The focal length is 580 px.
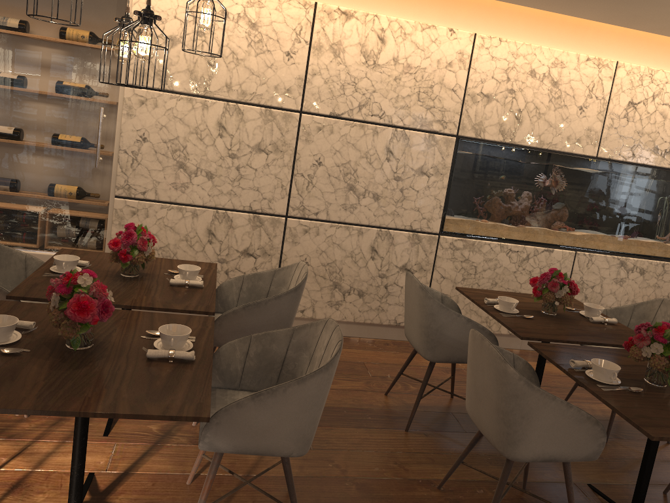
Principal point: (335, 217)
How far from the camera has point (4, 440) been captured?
2.68 m

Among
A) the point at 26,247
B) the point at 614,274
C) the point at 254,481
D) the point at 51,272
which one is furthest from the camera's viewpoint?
the point at 614,274

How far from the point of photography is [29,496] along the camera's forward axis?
7.70 feet

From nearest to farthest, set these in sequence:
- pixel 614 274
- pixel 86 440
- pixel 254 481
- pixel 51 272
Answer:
pixel 86 440, pixel 254 481, pixel 51 272, pixel 614 274

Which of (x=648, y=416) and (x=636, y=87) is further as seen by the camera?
(x=636, y=87)

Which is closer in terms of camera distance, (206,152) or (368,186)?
(206,152)

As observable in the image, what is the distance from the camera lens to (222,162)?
4242 mm

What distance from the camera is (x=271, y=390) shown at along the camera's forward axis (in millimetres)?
2032

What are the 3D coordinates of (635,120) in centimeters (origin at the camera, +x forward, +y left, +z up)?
(480, -249, 81)

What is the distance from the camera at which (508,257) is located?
189 inches

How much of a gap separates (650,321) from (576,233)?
3.77ft

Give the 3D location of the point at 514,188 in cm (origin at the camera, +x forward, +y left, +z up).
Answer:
(473, -147, 23)

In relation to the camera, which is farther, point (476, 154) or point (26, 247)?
point (476, 154)

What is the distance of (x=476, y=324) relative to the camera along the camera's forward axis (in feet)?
10.6

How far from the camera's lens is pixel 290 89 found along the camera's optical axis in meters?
4.24

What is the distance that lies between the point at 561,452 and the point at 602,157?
3.13 meters

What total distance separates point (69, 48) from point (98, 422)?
249 centimetres

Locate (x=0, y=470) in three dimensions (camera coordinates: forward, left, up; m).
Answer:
(2.47, 1.43, -1.08)

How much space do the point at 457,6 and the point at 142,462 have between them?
3690mm

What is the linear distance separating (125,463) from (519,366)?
1.90 m

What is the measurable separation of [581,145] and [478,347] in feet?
9.50

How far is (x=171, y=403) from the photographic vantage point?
182 centimetres

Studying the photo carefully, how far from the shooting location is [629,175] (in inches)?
193
